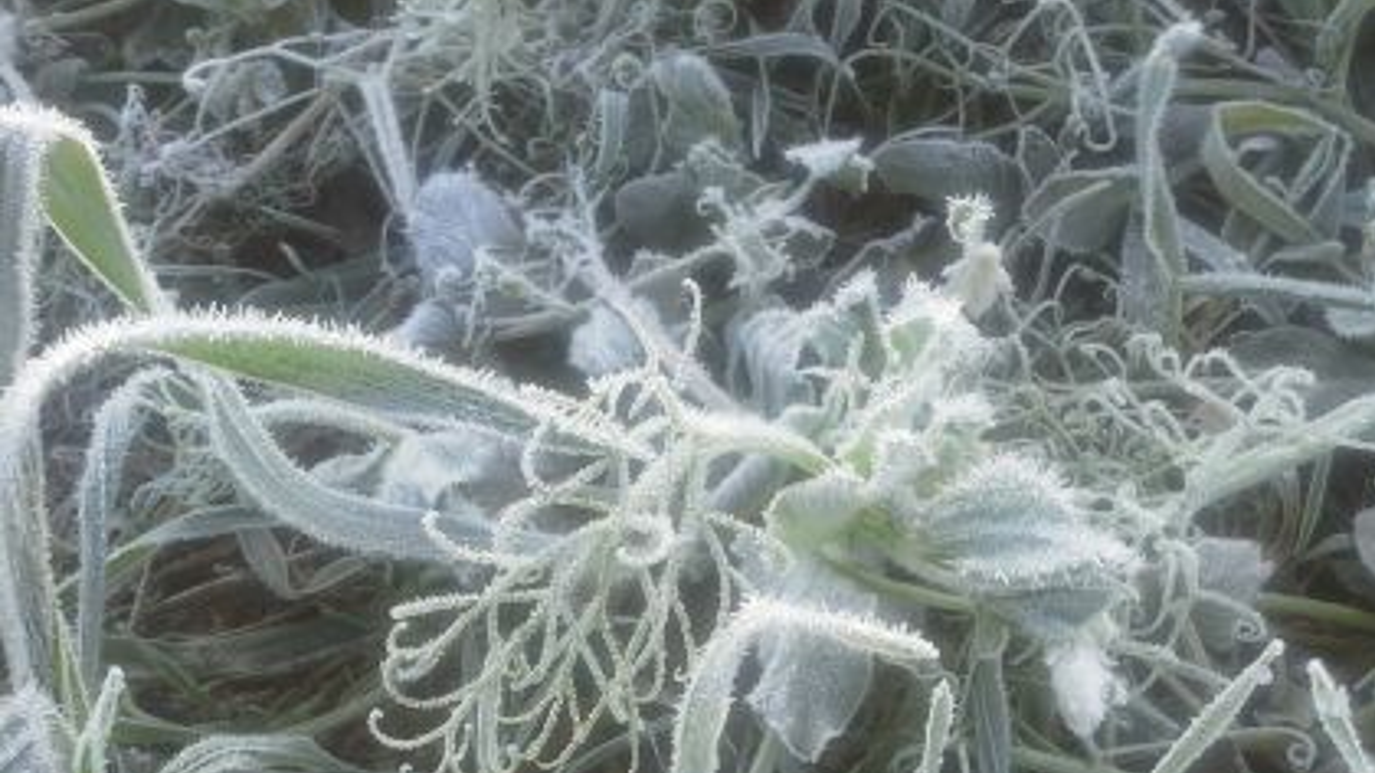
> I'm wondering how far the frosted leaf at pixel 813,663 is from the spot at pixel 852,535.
28 mm
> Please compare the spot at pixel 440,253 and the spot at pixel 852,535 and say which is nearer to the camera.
The closer one is the spot at pixel 852,535.
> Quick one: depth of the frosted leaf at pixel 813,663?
Somewhere near 550 mm.
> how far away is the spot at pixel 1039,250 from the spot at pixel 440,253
Approximately 135 mm.
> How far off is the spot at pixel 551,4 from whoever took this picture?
Somewhere near 702 mm.
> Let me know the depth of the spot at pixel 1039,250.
It's roughly 677 mm from the lens.
